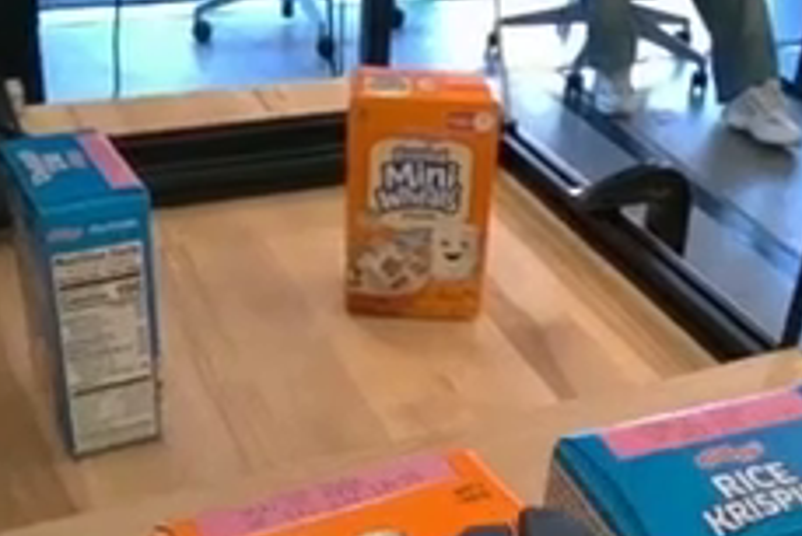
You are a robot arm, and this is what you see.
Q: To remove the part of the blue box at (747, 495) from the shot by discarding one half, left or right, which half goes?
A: right
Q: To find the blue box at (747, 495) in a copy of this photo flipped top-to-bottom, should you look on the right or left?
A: right
